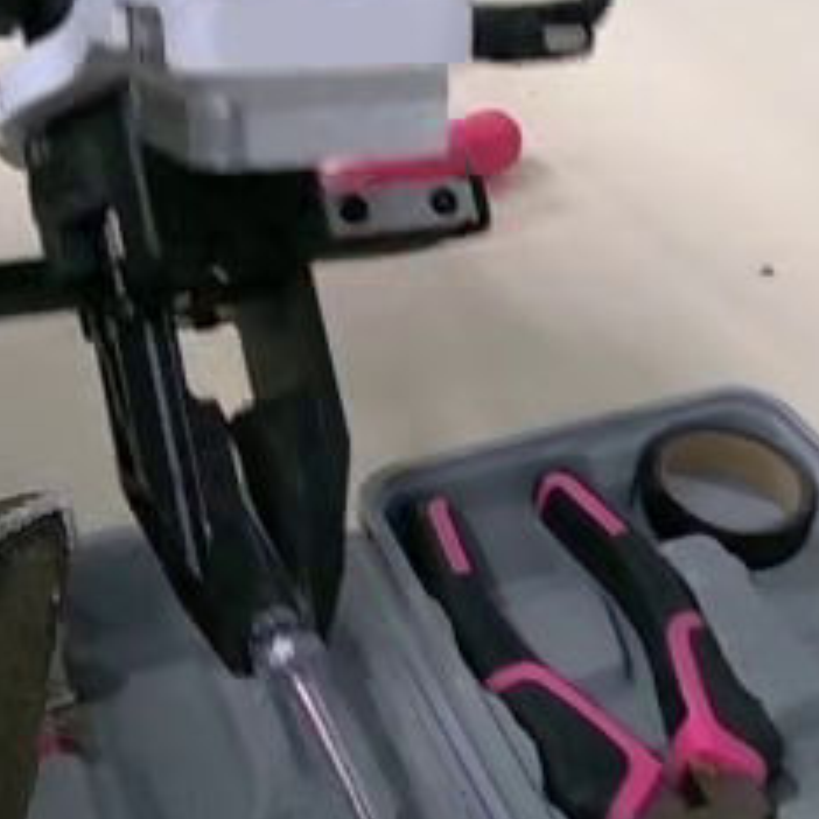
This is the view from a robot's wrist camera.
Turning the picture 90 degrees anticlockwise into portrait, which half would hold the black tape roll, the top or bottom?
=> Top
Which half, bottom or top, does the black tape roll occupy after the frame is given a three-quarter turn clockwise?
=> Top
